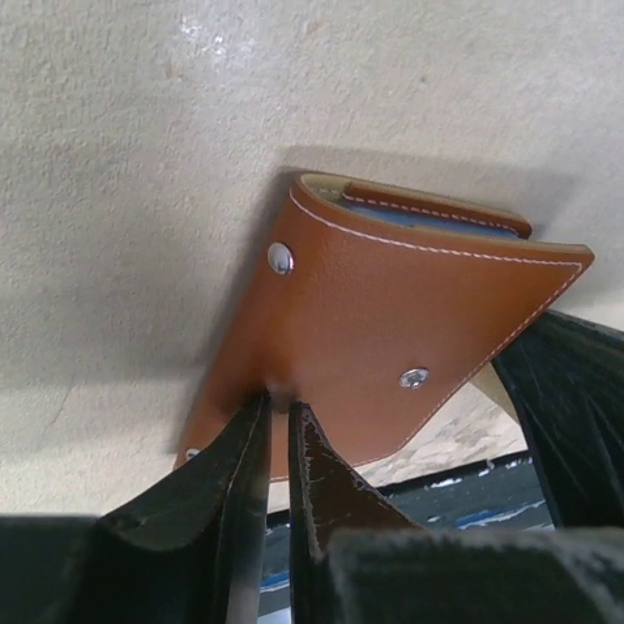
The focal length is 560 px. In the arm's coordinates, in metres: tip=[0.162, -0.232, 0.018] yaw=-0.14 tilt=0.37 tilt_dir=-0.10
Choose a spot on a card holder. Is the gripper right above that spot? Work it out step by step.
Card holder: at (387, 303)
Spot straight below the gripper: (262, 370)
Gap right in the image: about 0.027 m
Gap up in the image: about 0.034 m
Image right, in the arm's axes = (cos(yaw), sin(yaw)) = (cos(-0.14), sin(-0.14)) = (0.990, -0.140)
Image up, in the arm's axes = (-sin(yaw), cos(yaw)) = (0.140, 0.990)
Move = gap right * image right + gap up * image up = 0.027 * (0.990, -0.140) + 0.034 * (0.140, 0.990) = (0.031, 0.030) m
Goal = tip + move = (0.162, -0.232) + (0.031, 0.030) = (0.193, -0.202) m
Distance to move = sqrt(0.031^2 + 0.030^2) = 0.043 m
Lined up (within 0.02 m)? 0.043 >= 0.02, so no
